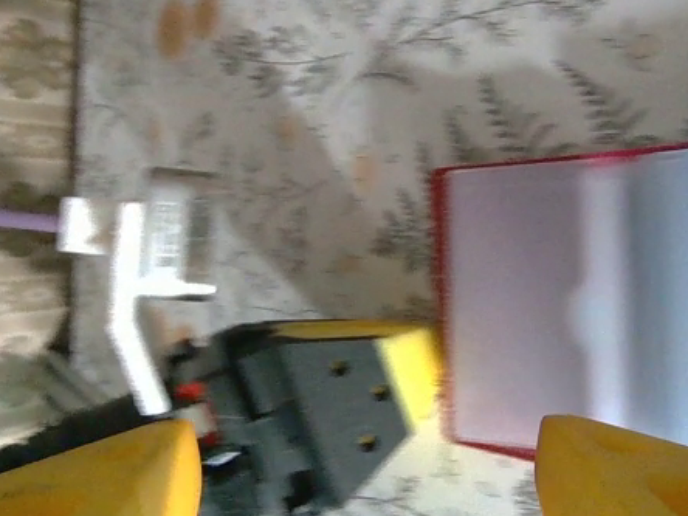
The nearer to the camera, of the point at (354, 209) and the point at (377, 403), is the point at (377, 403).
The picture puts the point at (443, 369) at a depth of 24.3 cm.
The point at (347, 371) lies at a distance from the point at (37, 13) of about 48.5 cm.
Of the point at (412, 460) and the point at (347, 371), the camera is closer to the point at (347, 371).
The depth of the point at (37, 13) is 52.1 cm.
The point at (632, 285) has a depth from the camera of 18.7 cm.
